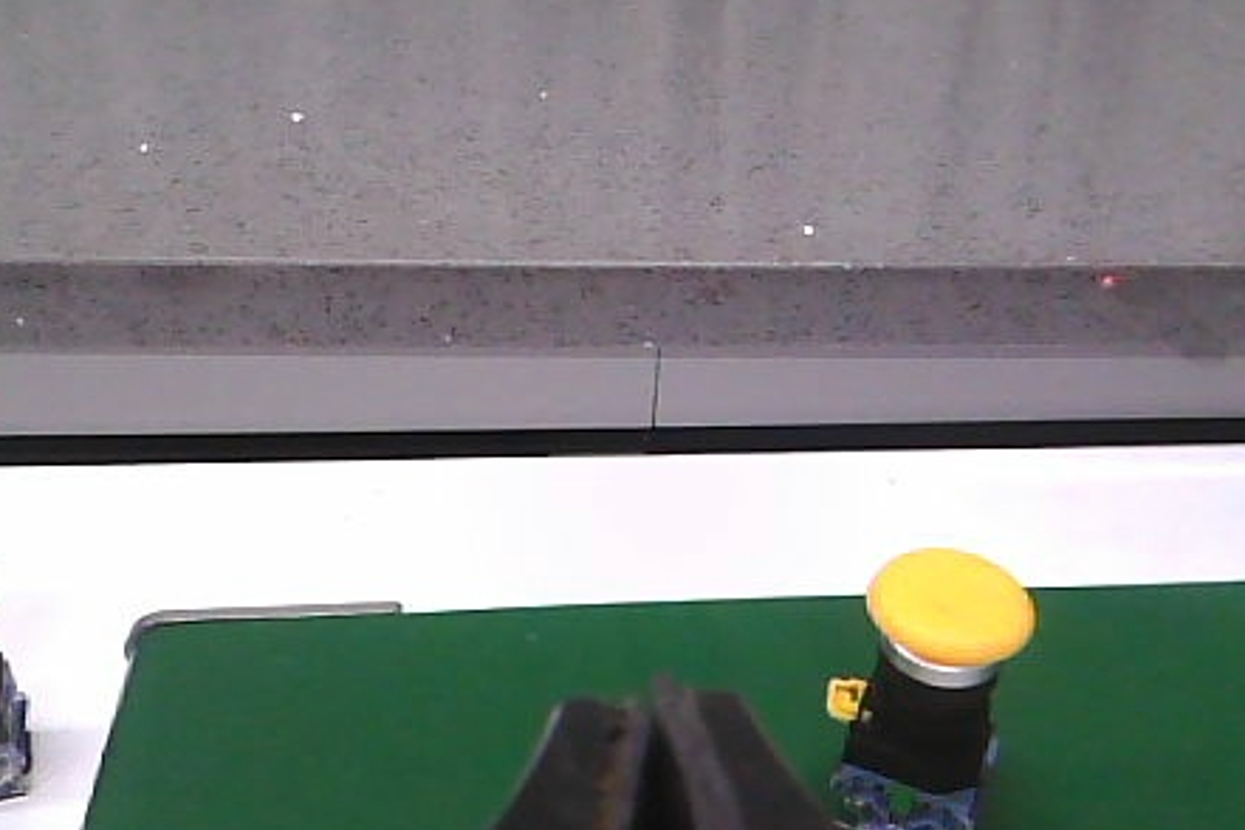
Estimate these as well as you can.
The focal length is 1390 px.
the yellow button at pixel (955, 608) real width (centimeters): 4
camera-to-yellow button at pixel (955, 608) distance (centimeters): 33
